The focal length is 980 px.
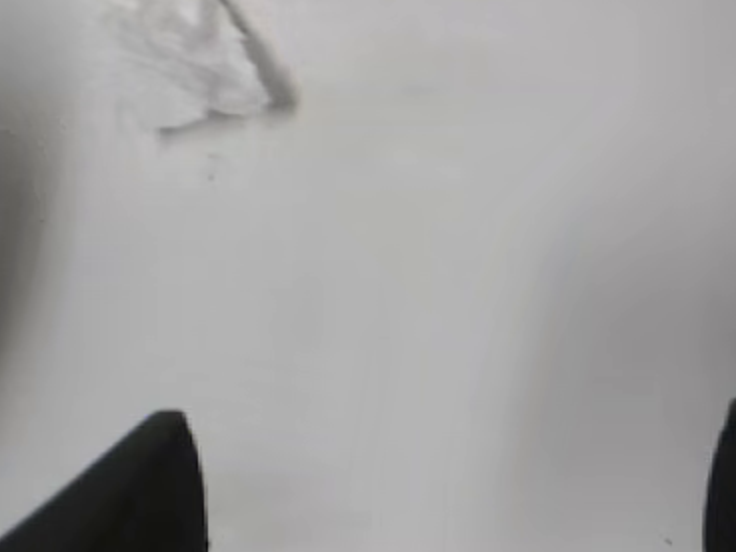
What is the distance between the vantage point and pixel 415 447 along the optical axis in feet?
1.069

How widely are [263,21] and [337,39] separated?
0.023m

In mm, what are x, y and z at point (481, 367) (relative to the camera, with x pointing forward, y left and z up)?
(317, -37, -30)

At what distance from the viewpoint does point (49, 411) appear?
1.117 ft

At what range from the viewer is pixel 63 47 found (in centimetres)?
31.4

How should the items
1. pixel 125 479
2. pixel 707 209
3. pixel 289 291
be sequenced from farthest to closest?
pixel 289 291
pixel 707 209
pixel 125 479

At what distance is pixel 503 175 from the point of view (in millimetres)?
304

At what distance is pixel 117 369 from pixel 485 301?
123 millimetres

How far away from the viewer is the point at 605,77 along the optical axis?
0.962 ft

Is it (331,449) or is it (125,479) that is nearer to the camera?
(125,479)

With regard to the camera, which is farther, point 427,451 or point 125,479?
point 427,451

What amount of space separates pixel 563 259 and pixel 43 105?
16.9cm

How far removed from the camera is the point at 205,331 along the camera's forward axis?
327 millimetres

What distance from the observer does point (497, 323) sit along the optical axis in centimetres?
31.4

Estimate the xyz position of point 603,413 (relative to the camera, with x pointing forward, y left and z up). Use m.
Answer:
(0.315, -0.077, -0.045)

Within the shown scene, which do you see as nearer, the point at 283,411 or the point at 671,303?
the point at 671,303

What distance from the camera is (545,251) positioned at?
0.307 m

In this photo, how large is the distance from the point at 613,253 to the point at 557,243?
1.8 centimetres

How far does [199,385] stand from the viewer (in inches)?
13.05

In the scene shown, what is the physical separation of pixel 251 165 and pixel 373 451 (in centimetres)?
10.2

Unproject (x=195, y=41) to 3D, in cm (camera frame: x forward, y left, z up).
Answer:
(28.7, 4.9, 6.7)

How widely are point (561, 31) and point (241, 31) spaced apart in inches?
3.83

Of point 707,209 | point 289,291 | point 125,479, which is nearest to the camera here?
point 125,479
